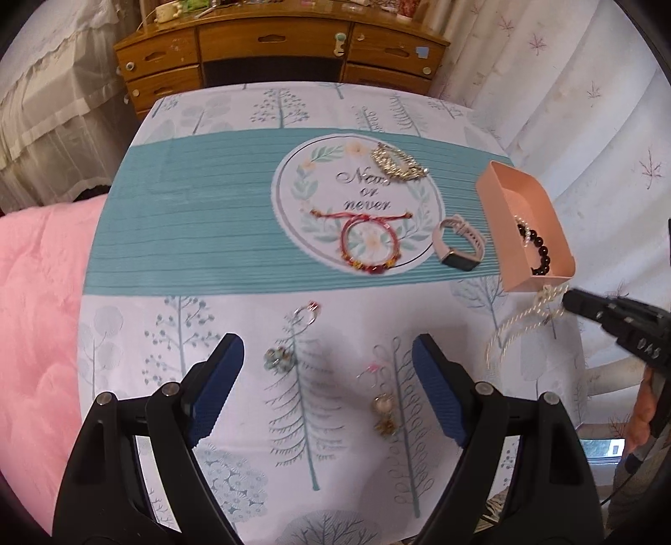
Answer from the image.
<question>the small blue-green earring at [278, 359], width</question>
<answer>0.026 m.</answer>
<question>camera to the pink box distance pls
Options: 0.276 m | 0.155 m | 0.491 m</question>
<answer>0.276 m</answer>
